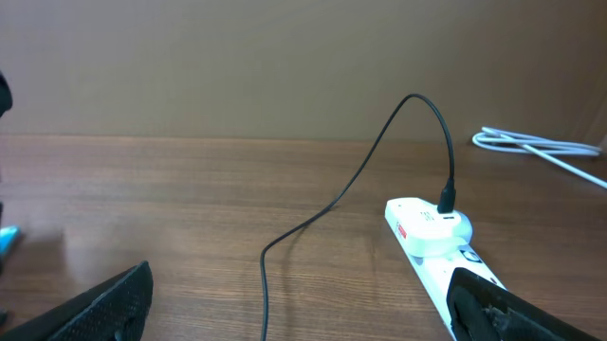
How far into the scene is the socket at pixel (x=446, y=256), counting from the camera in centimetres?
The socket at pixel (x=446, y=256) sits 29.5 cm from the camera.
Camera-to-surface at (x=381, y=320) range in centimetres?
From where the picture was taken, the surface at (x=381, y=320) is about 27.0 cm away.
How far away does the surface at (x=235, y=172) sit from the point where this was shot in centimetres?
The distance from the camera to the surface at (x=235, y=172) is 50.1 cm.
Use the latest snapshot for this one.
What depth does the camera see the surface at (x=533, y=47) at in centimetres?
From the lens, the surface at (x=533, y=47) is about 52.5 cm away.
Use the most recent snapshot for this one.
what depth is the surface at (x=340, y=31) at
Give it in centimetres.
The scene depth at the surface at (x=340, y=31) is 52.7 cm.
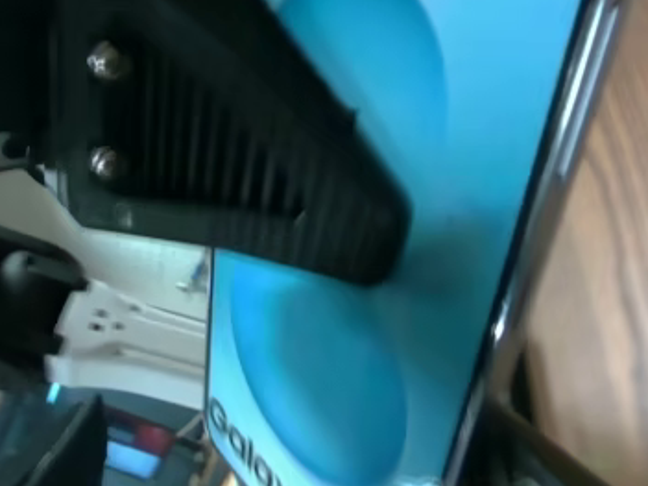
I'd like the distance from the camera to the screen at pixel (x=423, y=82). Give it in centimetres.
The screen at pixel (x=423, y=82) sits 7.4 cm from the camera.
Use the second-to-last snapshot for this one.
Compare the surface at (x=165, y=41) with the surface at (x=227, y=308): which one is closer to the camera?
The nearer to the camera, of the surface at (x=165, y=41) and the surface at (x=227, y=308), is the surface at (x=227, y=308).
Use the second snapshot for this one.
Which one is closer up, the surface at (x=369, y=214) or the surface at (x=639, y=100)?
Checking the surface at (x=369, y=214) against the surface at (x=639, y=100), the one with less depth is the surface at (x=369, y=214).
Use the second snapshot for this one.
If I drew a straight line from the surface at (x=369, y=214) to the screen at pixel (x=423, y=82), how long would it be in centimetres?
The distance from the surface at (x=369, y=214) to the screen at pixel (x=423, y=82) is 1.8 cm.
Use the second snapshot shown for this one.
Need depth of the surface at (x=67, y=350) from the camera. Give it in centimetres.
The surface at (x=67, y=350) appears at a camera distance of 37.7 cm.
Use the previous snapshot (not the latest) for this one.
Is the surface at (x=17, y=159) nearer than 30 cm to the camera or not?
no
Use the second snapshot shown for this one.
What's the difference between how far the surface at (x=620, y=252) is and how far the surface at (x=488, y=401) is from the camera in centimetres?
The additional distance from the camera to the surface at (x=620, y=252), beyond the surface at (x=488, y=401), is 36.6 cm.
